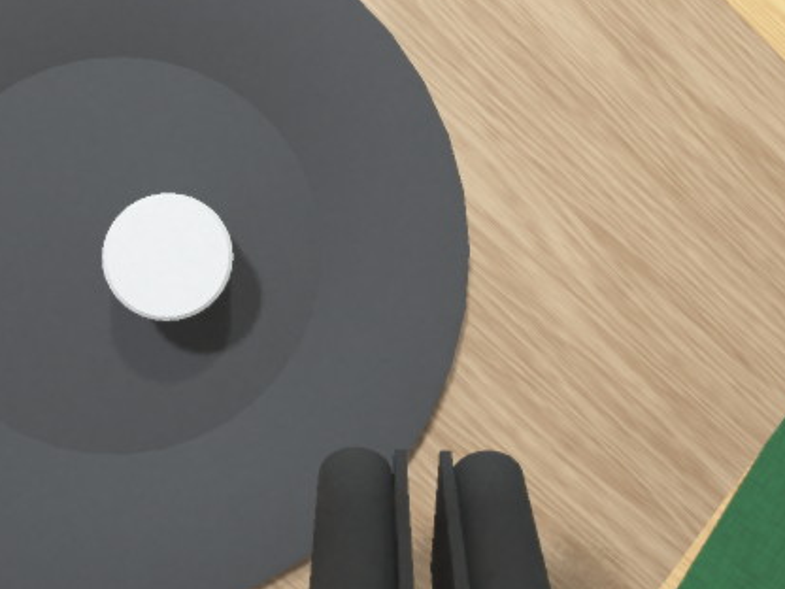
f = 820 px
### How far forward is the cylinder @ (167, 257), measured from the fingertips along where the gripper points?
The forward distance from the fingertips along the gripper's axis to the cylinder @ (167, 257) is 10.6 centimetres.

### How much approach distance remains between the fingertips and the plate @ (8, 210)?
Along the gripper's pointing direction, the plate @ (8, 210) lies ahead of the fingertips by 13.6 centimetres.

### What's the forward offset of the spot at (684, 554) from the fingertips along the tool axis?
Along where the gripper points, the separation between its tips and the spot at (684, 554) is 13.0 centimetres.

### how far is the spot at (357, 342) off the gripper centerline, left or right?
The sideways correction needed to align the end effector with the spot at (357, 342) is 1.2 centimetres left.

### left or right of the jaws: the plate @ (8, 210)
To reach the plate @ (8, 210), the hand has to go left.

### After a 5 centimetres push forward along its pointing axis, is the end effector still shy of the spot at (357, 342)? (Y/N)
Y

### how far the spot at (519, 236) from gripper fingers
Distance from the fingertips to the spot at (519, 236): 17.6 centimetres.

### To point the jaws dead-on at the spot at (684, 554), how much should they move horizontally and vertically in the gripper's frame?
The in-plane displacement between the gripper axis and the spot at (684, 554) amounts to 10.8 centimetres right and 14.5 centimetres down.

